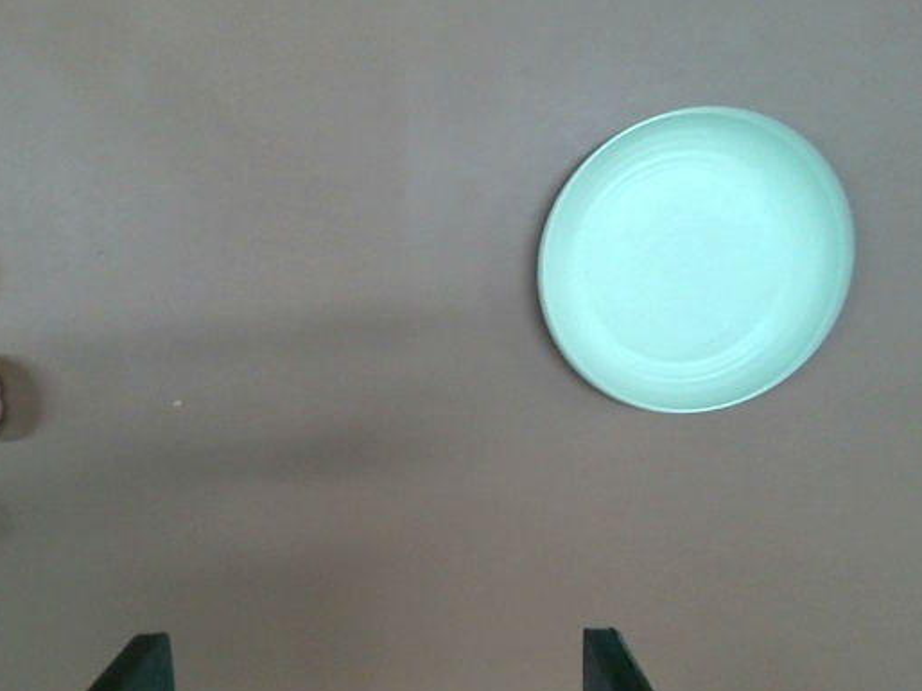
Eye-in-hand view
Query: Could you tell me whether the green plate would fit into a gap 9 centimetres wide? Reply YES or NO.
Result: NO
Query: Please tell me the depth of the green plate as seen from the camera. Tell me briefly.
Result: 52.6 centimetres.
